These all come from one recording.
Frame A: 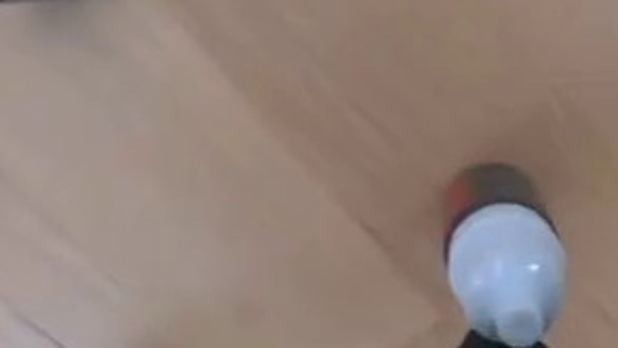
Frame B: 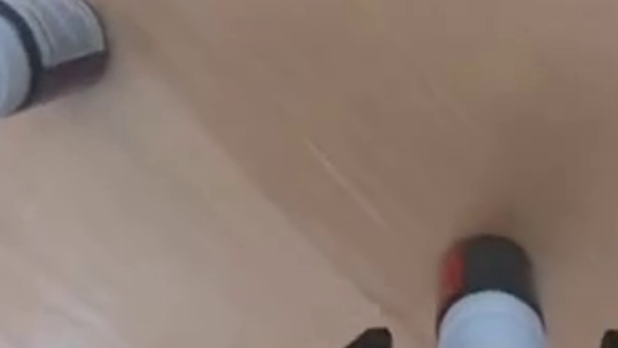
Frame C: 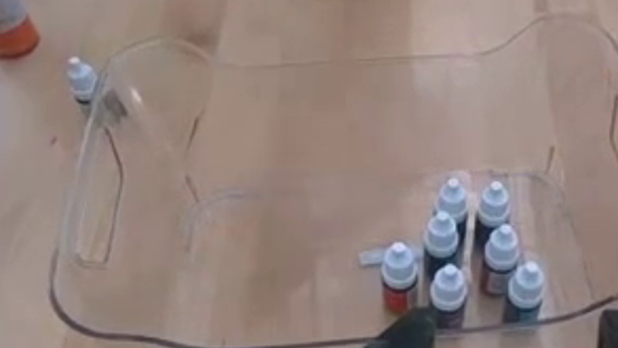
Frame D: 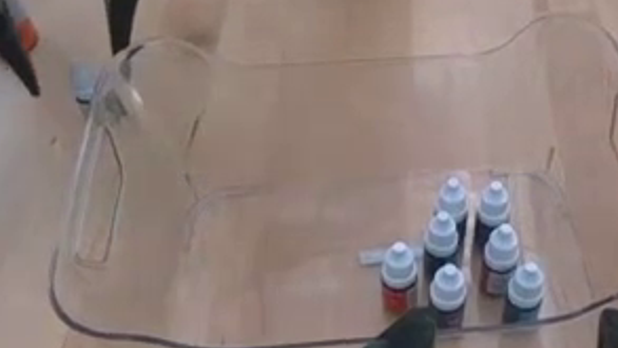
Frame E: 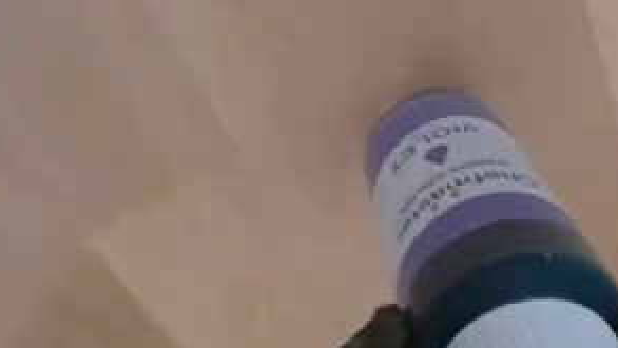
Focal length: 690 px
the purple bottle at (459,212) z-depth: 11 centimeters
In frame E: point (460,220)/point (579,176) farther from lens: Point (579,176)
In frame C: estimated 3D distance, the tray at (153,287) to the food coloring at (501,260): 19 centimeters
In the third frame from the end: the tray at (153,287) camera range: 39 centimeters
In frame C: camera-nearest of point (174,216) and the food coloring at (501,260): The food coloring at (501,260)
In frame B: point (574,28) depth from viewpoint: 12 centimeters
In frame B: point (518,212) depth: 13 centimeters
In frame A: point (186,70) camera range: 14 centimeters
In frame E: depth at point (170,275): 19 centimeters
